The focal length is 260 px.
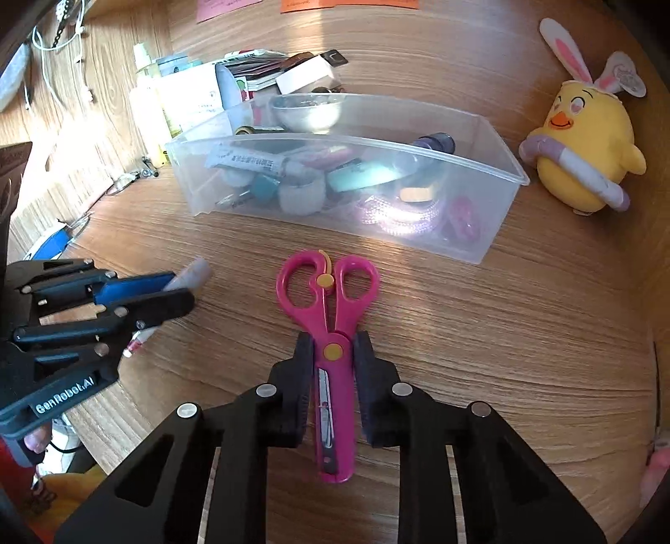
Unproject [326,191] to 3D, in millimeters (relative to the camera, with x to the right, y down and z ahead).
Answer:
(-2, -56, 162)

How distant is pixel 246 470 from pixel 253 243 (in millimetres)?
162

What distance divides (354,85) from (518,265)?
13.50 inches

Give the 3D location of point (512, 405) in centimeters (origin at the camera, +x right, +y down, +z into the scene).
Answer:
(9.5, 6.7, 9.8)

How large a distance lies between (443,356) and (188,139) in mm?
251

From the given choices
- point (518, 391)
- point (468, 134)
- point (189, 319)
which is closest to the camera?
point (518, 391)

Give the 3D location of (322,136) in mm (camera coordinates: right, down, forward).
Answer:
(-4, -81, 131)

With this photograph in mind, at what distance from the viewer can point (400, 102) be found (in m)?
0.216

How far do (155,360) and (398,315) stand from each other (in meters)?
0.147

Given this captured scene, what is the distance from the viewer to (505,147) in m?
0.132

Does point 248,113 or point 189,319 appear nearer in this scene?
point 189,319

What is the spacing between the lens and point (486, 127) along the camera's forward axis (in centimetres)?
17.2

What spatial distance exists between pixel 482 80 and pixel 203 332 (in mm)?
441

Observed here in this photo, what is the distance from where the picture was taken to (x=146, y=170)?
0.308 m

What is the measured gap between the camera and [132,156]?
34.0cm

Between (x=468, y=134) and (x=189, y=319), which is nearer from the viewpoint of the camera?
(x=189, y=319)

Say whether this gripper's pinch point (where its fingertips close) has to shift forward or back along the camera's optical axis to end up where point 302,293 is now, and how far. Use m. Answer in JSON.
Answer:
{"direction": "forward", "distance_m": 0.025}

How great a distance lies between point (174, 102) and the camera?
0.258 m

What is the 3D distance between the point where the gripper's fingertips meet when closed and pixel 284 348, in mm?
25

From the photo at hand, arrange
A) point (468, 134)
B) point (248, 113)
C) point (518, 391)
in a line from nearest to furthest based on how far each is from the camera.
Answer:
1. point (518, 391)
2. point (468, 134)
3. point (248, 113)

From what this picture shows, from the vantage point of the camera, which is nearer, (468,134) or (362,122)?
(468,134)

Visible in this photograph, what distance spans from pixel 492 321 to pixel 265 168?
0.175 meters

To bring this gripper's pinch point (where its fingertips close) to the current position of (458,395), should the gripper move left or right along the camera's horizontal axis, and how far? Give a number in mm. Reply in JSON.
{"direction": "right", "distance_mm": 63}

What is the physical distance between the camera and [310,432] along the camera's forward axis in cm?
10.1

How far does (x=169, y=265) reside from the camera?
177 millimetres

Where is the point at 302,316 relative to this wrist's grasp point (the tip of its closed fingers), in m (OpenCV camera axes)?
(-0.015, -0.016, 0.006)

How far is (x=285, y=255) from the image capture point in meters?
0.176
